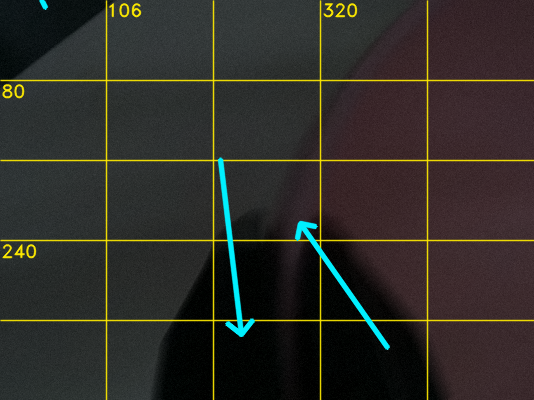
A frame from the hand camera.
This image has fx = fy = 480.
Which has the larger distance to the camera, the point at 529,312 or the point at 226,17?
The point at 226,17.

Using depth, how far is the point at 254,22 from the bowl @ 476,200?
6.5 in.

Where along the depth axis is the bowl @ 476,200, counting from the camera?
5.5 in.

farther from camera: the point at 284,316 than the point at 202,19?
No.

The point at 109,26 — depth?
9.3 in.

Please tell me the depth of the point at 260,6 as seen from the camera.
10.1 in.

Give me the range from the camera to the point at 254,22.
10.0 in.

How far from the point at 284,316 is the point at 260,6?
8.7 in.

